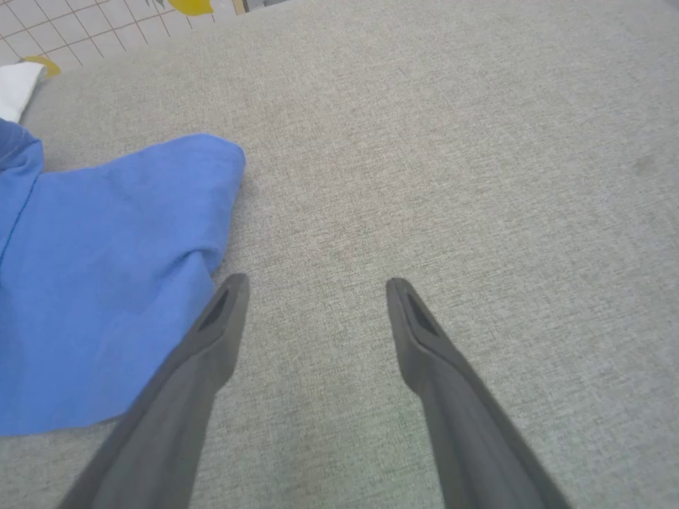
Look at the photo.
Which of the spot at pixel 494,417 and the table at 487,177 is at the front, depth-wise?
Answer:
It's the spot at pixel 494,417.
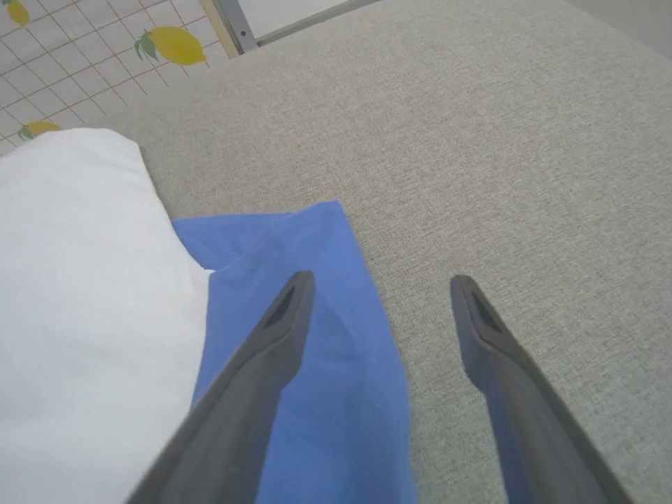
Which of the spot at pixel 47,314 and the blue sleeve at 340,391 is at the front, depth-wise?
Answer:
It's the blue sleeve at 340,391.
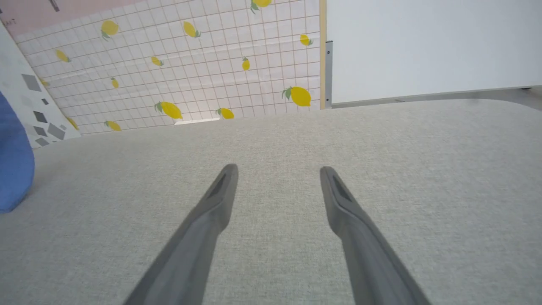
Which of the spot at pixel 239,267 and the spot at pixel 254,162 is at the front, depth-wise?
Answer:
It's the spot at pixel 239,267.
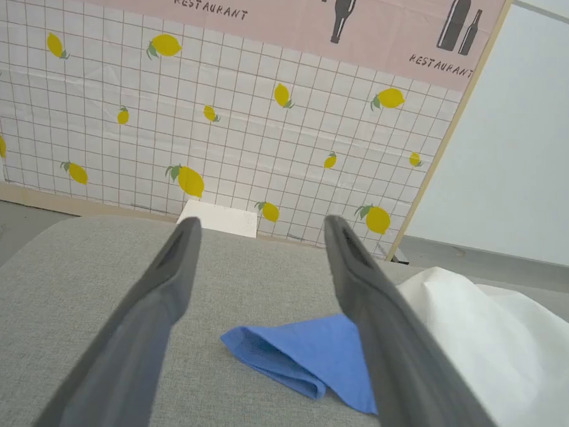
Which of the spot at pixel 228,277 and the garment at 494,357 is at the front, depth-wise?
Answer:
It's the garment at 494,357.
